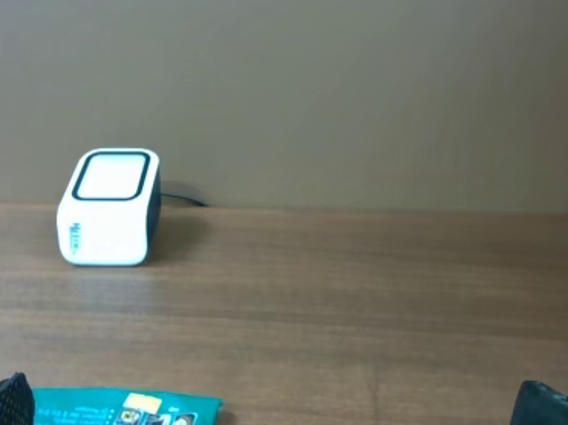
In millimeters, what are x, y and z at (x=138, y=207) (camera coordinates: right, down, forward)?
(-144, -5, 487)

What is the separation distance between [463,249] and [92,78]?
463mm

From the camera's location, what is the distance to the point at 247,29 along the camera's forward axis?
0.551m

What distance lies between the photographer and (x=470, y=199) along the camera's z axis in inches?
24.79

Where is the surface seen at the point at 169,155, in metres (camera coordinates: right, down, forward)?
(-0.143, -0.071, 0.614)

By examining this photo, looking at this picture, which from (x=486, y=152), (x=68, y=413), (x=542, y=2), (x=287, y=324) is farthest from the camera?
(x=486, y=152)

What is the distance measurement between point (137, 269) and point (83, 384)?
0.160 meters

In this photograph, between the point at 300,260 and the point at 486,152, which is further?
the point at 486,152

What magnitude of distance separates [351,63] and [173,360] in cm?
37.5

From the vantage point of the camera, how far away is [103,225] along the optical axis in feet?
1.572

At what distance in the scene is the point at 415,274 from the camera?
0.495 m

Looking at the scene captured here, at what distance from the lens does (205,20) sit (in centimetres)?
54.8

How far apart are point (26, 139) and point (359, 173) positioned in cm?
41.5

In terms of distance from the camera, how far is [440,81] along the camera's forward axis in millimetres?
571

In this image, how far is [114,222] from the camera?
0.479 m

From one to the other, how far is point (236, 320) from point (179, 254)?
0.133 meters

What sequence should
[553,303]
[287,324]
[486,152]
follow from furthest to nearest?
[486,152] > [553,303] > [287,324]

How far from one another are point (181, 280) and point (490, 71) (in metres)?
0.410

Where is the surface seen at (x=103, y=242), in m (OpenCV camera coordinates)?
(-0.178, 0.030, 0.485)

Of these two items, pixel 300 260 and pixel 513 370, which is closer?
pixel 513 370

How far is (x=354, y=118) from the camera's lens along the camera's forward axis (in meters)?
0.591

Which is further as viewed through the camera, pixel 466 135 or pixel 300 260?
pixel 466 135

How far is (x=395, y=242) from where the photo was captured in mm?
557
